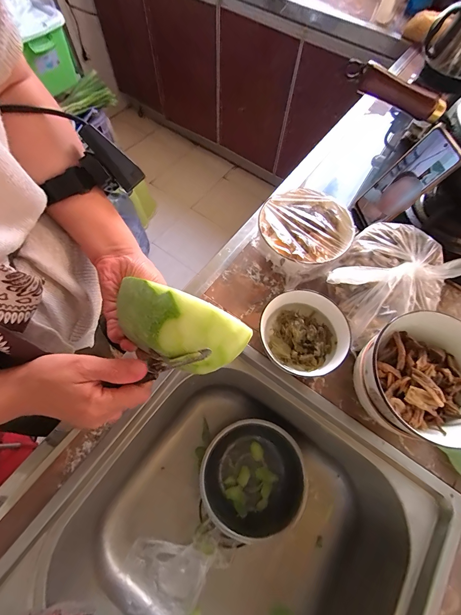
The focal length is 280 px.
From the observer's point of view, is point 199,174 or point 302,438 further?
point 199,174

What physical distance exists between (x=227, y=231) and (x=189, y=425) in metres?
1.180

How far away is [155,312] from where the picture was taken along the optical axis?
0.230 metres

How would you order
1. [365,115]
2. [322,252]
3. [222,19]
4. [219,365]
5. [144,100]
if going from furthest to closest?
[144,100] > [365,115] > [222,19] > [322,252] > [219,365]

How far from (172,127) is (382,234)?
1762 millimetres

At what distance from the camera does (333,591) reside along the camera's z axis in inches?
17.50

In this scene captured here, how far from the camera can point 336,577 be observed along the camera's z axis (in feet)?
1.490

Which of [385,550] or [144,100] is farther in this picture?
[144,100]

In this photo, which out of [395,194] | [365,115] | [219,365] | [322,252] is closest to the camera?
[219,365]

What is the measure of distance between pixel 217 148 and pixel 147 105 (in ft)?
1.770

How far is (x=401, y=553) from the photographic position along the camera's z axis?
17.05 inches

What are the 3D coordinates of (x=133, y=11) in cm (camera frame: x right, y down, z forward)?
(-45.6, -138.3, 132.1)

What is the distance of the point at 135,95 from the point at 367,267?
1948 millimetres

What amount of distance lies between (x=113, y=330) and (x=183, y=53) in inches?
62.16

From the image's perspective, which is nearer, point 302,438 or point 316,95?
point 302,438

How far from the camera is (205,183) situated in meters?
1.690

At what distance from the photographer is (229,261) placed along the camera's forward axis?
0.505 m

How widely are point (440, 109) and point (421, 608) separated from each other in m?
0.642

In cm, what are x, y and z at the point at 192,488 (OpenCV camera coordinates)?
(-6.9, 32.9, 51.5)

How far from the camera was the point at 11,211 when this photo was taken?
228 mm

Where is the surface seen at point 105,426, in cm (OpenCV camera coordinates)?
(-17.2, 16.4, 39.0)

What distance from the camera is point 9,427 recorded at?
1.407 feet

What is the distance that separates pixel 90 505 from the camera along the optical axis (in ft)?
1.527
